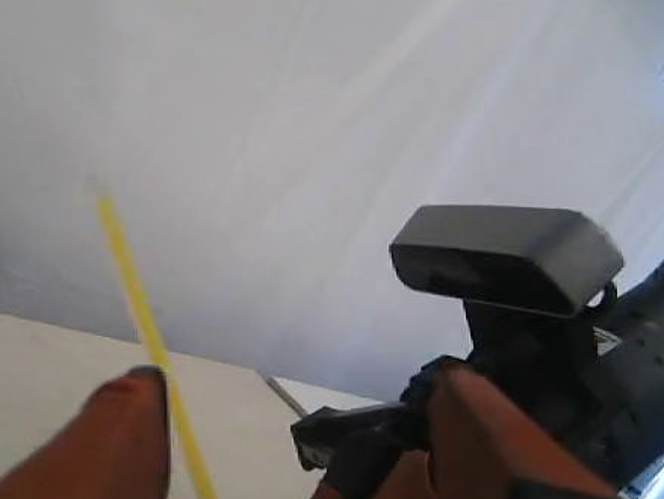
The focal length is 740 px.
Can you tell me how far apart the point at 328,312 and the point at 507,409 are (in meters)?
1.206

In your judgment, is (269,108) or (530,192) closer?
(269,108)

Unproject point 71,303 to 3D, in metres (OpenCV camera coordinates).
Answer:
(-0.339, 0.070, 0.962)

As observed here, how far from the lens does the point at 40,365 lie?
2.387 ft

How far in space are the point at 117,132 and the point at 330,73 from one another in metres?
0.317

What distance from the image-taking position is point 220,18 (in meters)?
0.883

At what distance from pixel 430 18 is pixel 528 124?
38.6 cm

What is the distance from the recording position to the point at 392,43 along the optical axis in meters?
1.079

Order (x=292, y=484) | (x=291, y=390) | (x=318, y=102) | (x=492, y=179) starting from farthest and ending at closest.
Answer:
(x=492, y=179), (x=291, y=390), (x=318, y=102), (x=292, y=484)

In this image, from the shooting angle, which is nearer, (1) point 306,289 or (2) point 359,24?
(2) point 359,24

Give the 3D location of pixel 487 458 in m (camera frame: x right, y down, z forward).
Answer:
(0.019, 0.026, 0.096)

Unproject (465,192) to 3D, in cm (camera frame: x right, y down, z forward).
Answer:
(24.6, -10.5, 138.4)

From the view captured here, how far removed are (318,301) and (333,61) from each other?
429 mm

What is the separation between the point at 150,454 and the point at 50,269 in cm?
87.3

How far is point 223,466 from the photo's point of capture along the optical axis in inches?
30.35

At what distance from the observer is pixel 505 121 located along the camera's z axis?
134.9 cm

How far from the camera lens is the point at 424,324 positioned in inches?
60.28

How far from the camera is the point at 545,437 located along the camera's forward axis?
0.097 meters

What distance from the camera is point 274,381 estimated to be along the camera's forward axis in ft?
3.773

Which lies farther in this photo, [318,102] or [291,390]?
[291,390]

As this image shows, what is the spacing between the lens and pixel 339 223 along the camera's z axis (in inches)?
47.23

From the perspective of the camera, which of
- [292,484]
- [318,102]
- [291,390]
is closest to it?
[292,484]

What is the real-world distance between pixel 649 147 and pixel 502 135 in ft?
1.916
